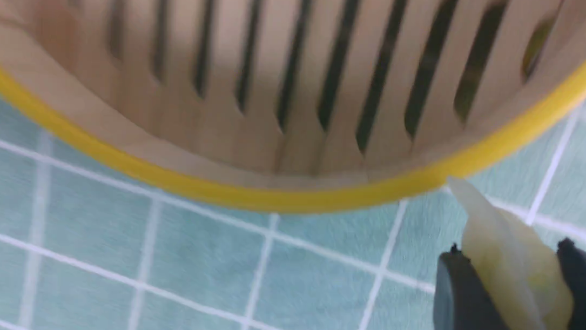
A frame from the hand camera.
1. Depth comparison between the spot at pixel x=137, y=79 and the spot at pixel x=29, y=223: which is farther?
The spot at pixel x=29, y=223.
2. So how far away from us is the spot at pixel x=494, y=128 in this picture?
5.0 inches.
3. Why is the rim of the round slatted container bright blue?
The rim isn't blue; it is yellow.
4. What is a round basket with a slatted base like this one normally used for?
Steaming food
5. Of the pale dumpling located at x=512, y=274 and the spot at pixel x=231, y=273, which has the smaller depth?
The pale dumpling located at x=512, y=274.
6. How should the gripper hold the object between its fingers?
Hold it gently, because it looks soft and could be squashed or torn.
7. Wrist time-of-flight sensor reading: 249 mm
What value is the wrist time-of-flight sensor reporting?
The wrist time-of-flight sensor is reporting 249 mm.
